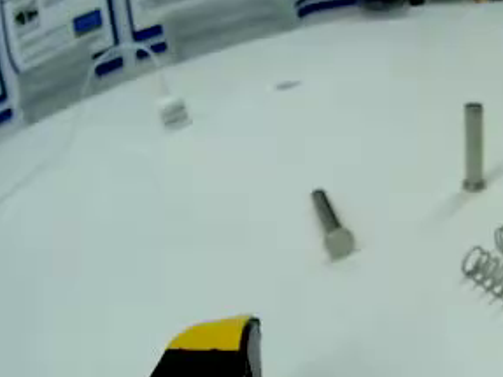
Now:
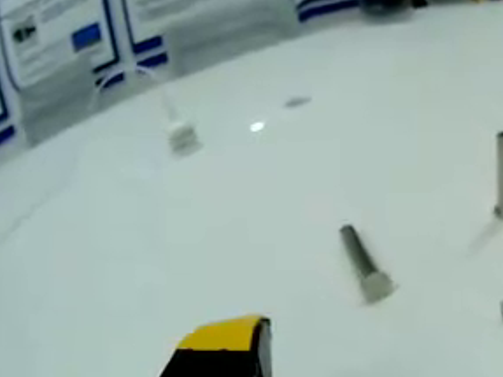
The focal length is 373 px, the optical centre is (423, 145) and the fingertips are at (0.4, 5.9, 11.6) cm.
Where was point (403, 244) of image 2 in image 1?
[373, 208]
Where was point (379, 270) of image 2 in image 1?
[343, 228]
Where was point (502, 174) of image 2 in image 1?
[470, 147]
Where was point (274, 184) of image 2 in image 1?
[257, 157]
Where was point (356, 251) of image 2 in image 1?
[325, 212]
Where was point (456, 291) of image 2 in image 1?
[419, 253]
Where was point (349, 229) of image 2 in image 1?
[320, 193]
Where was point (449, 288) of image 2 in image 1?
[413, 249]
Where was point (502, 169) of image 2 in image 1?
[470, 142]
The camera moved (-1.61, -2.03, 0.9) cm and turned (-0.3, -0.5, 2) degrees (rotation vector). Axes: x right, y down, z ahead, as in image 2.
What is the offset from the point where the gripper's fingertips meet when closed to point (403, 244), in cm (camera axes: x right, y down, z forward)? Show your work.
Same point in image 1: (373, 208)
Lens distortion: small
Corrected for the turn = (373, 208) rotated by (0.3, 0.5, -2) degrees = (379, 208)
Disparity in y = 208 − 244 = -36 px
Pixels from centre = 208 − 145 = 63 px
Depth = (focal length × move down − pixels from centre × move ahead) ÷ disparity = (373 × (-2.03) − 63 × 0.9) ÷ (-36) = (-757.19 − 56.7) ÷ (-36) = -813.89 ÷ (-36) = 22.6 cm
Right of the camera ≈ -1.2 cm
Down from the camera ≈ 6.2 cm
From the fingertips = (right, down, depth) − fingertips = (-1.2, 6.2, 22.6) − (0.4, 5.9, 11.6) = (-1.6, 0.3, 11.0) cm
Is that point where the fingertips would close? no
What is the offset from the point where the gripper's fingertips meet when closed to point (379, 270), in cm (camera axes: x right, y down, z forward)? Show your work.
Same point in image 1: (343, 228)
Lens distortion: small
Corrected for the turn = (343, 228) rotated by (0.3, 0.5, -2) degrees = (349, 228)
Disparity in y = 228 − 270 = -42 px
Pixels from centre = 228 − 145 = 83 px
Depth = (focal length × move down − pixels from centre × move ahead) ÷ disparity = (373 × (-2.03) − 83 × 0.9) ÷ (-42) = (-757.19 − 74.7) ÷ (-42) = -831.89 ÷ (-42) = 19.8 cm
Right of the camera ≈ -2.5 cm
Down from the camera ≈ 7.0 cm
From the fingertips = (right, down, depth) − fingertips = (-2.5, 7.0, 19.8) − (0.4, 5.9, 11.6) = (-2.9, 1.1, 8.2) cm
Is that point where the fingertips would close? no
